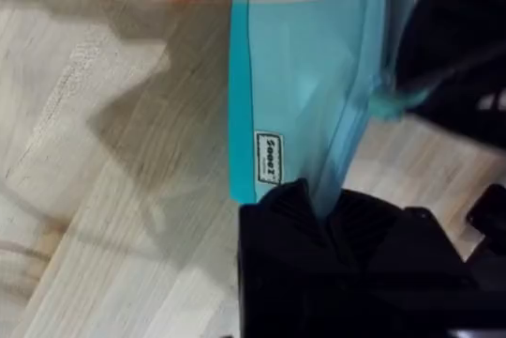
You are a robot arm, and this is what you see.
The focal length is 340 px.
how long is the small white tag
Roughly is fine.
close to 30 millimetres

Checking: how far is the small white tag from my camera right now? Roughly is fine.
Estimated at 200 millimetres.

What's the distance to the teal bag from the camera position? Roughly is fine.
I'd say 174 millimetres.

